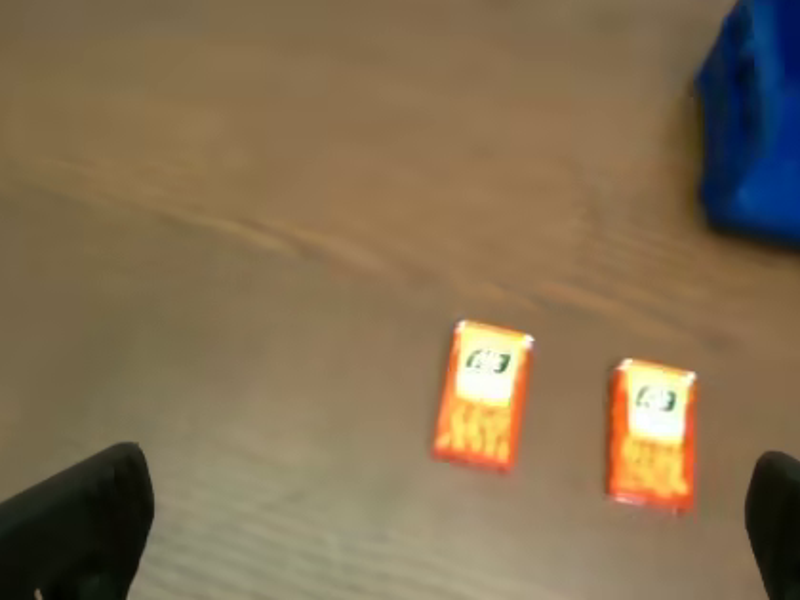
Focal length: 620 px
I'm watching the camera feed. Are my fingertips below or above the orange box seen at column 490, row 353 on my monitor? Below.
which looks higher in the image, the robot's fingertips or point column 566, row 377 Point column 566, row 377.
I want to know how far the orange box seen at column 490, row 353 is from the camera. 11.8 inches.
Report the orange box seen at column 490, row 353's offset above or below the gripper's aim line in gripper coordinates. Down 4.0 inches.
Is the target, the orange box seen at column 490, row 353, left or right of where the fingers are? Right.
